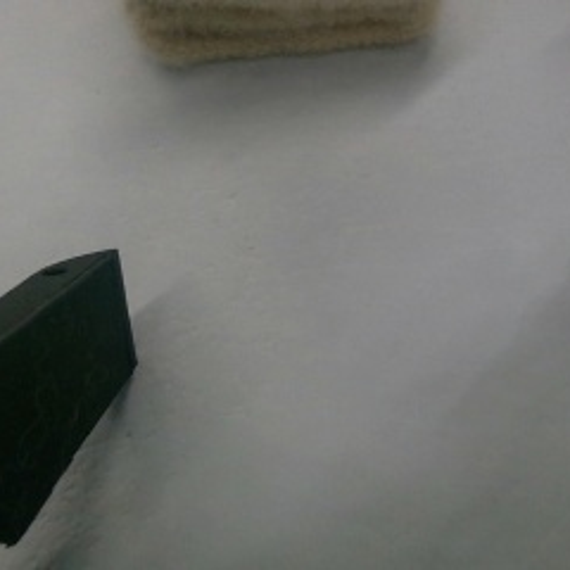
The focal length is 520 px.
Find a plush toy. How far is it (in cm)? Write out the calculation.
Pixel: (193, 29)
Endpoints: (138, 32), (426, 32)
Size in the image = 426 - 138 = 288 px
Physical size ≈ 7.0 cm
Depth = focal length × physical size / size in the image = 520 × 7.0 / 288 = 12.6 cm
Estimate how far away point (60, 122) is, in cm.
12.0
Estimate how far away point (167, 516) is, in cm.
8.7
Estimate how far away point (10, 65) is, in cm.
12.6
